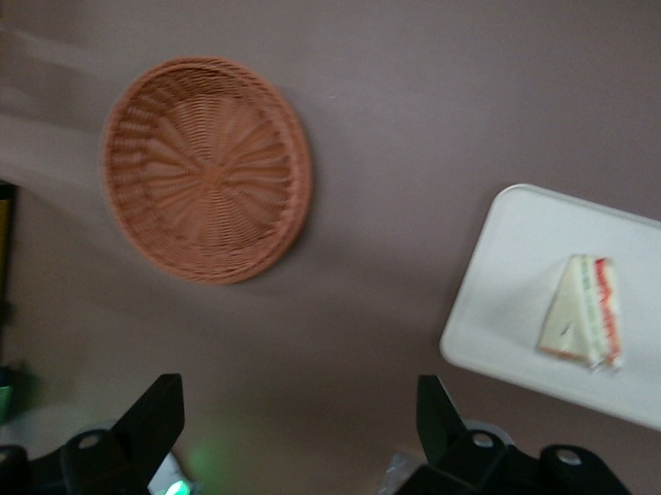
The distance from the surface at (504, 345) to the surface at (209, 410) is 18.7 inches.
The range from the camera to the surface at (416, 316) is 22.6 inches.
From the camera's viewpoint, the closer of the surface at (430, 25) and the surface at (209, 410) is the surface at (430, 25).
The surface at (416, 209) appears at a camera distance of 21.4 inches.
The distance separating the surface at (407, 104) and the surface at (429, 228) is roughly 6.5 inches.
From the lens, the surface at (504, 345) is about 22.2 inches away.
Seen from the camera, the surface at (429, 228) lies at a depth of 21.5 inches.
